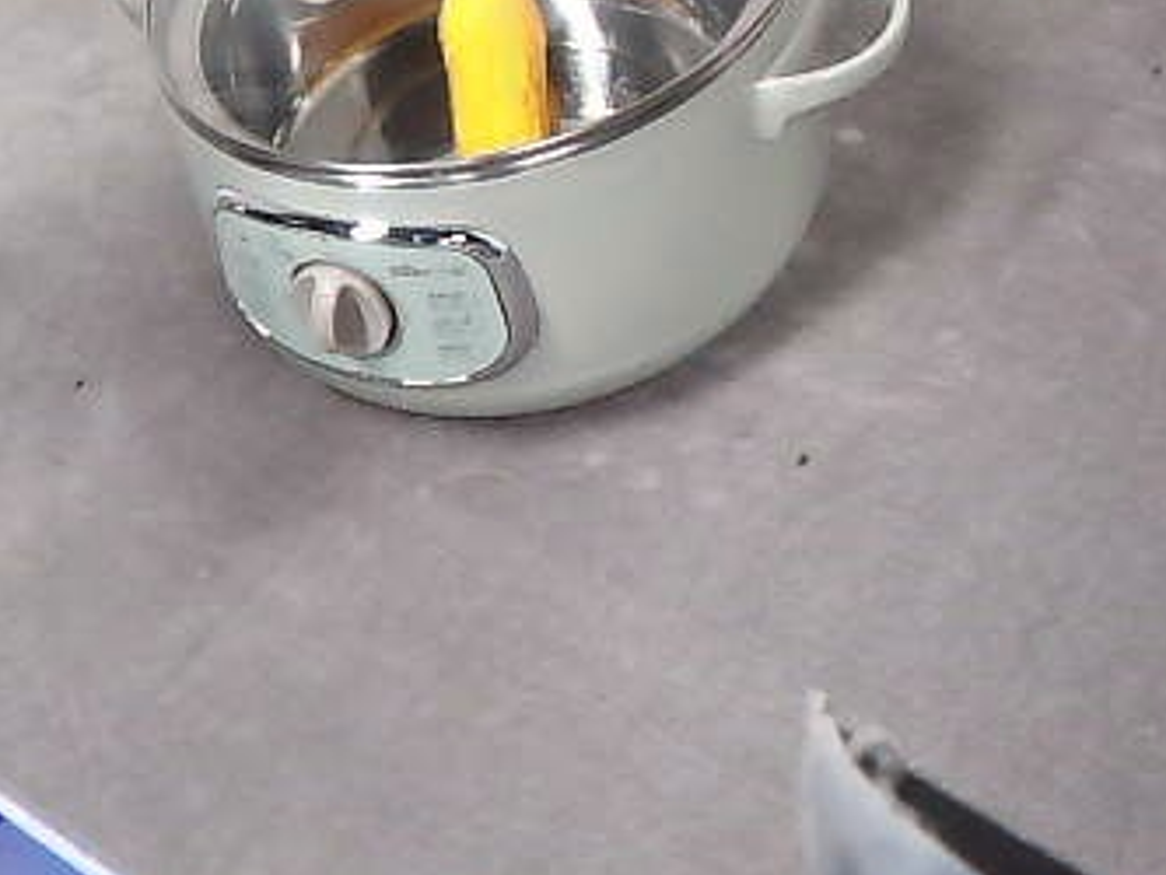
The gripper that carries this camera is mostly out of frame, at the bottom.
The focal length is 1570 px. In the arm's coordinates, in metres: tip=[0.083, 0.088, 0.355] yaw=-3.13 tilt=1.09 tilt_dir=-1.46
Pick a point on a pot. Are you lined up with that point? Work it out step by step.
Pot: pixel (432, 274)
Going straight down, the gripper lands: below the picture
Error right in the picture ≈ -0.036 m
Error up in the picture ≈ 0.318 m
Picture right, in the arm's axes = (cos(yaw), sin(yaw)) = (cos(-3.13), sin(-3.13)) = (-1.000, -0.012)
Picture up, in the arm's axes = (-sin(yaw), cos(yaw)) = (0.012, -1.000)
Move = error right * picture right + error up * picture up = -0.036 * (-1.000, -0.012) + 0.318 * (0.012, -1.000) = (0.040, -0.318) m
New position = tip + move = (0.083, 0.088) + (0.040, -0.318) = (0.123, -0.230) m
Distance to move = sqrt(0.040^2 + (-0.318)^2) = 0.321 m
Lined up (within 0.02 m)? 0.321 >= 0.02, so no
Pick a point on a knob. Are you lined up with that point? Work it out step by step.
Knob: pixel (348, 309)
Going straight down, the gripper lands: below the picture
Error right in the picture ≈ -0.067 m
Error up in the picture ≈ 0.321 m
Picture right, in the arm's axes = (cos(yaw), sin(yaw)) = (cos(-3.13), sin(-3.13)) = (-1.000, -0.012)
Picture up, in the arm's axes = (-sin(yaw), cos(yaw)) = (0.012, -1.000)
Move = error right * picture right + error up * picture up = -0.067 * (-1.000, -0.012) + 0.321 * (0.012, -1.000) = (0.071, -0.320) m
New position = tip + move = (0.083, 0.088) + (0.071, -0.320) = (0.154, -0.232) m
Distance to move = sqrt(0.071^2 + (-0.320)^2) = 0.328 m
Lined up (within 0.02 m)? 0.328 >= 0.02, so no
